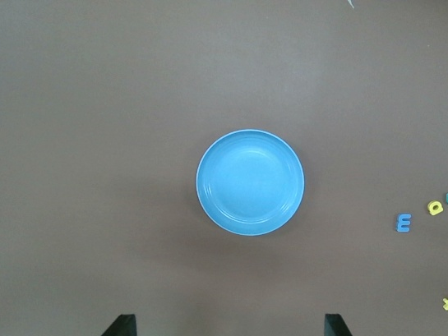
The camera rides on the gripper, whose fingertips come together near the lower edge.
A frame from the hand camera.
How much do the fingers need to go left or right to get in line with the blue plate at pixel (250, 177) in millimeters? right by 7 mm
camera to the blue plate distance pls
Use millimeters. 597 mm
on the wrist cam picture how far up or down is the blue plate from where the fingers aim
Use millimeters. up by 68 mm
